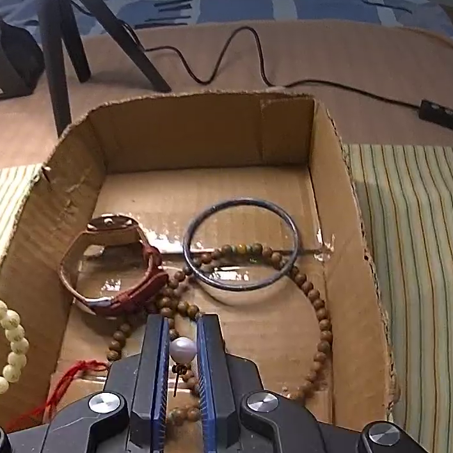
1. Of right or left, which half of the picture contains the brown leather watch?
Left
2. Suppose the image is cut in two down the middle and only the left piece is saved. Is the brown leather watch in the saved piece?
Yes
